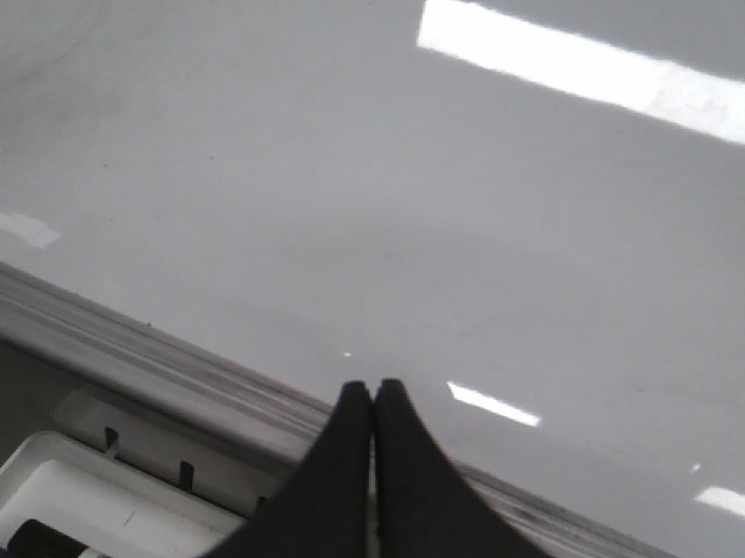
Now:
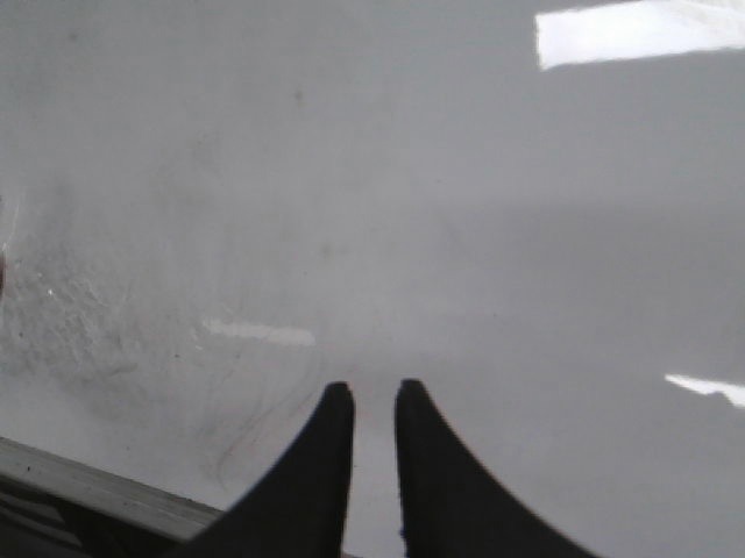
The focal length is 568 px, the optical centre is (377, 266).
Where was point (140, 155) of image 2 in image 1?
out of view
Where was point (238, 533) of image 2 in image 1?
on the gripper
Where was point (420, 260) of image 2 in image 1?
out of view
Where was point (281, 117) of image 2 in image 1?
out of view
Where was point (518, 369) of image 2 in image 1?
[385, 86]
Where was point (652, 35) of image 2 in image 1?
out of view
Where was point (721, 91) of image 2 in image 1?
out of view
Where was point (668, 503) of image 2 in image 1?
[513, 273]
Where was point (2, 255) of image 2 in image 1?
out of view
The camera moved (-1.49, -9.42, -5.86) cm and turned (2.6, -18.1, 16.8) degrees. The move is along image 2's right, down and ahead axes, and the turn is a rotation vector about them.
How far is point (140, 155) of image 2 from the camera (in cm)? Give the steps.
Match in image 1: out of view, so can't triangulate
Depth ≈ 31.9 cm
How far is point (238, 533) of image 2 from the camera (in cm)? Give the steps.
Match in image 1: it moves with the camera, so can't triangulate
Depth ≈ 6.5 cm
